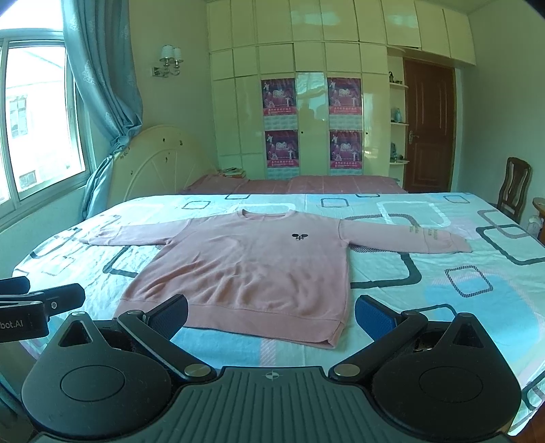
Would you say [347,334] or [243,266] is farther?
[243,266]

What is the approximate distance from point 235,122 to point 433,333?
10.031 feet

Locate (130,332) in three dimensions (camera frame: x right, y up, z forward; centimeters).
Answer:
(-4.8, -3.2, 7.0)

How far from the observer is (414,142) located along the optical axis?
288.5 centimetres

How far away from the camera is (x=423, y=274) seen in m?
0.49

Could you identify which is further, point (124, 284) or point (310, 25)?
point (310, 25)

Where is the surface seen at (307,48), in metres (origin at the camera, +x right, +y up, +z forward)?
(0.385, 2.082, 2.243)

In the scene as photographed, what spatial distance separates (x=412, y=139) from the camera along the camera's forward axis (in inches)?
113.17

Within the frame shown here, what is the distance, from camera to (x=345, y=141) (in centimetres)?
268.1

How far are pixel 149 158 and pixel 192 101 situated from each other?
1005 mm

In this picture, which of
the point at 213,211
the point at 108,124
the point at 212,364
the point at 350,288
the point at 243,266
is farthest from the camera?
the point at 108,124

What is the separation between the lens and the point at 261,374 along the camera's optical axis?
0.182 feet

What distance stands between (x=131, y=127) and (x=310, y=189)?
1.38 metres

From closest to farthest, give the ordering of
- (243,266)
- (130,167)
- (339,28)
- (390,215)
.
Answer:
(243,266), (390,215), (130,167), (339,28)

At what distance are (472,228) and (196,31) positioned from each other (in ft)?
9.66

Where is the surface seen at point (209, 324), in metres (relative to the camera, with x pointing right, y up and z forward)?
(-0.110, -0.154, 0.410)

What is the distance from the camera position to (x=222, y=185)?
2.28 m

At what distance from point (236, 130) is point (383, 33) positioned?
7.055 ft

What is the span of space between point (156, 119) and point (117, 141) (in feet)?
1.73

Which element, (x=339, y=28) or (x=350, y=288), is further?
(x=339, y=28)

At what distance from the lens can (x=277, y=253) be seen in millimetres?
623

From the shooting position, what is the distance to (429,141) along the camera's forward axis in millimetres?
2836

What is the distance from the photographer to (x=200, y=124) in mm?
2428
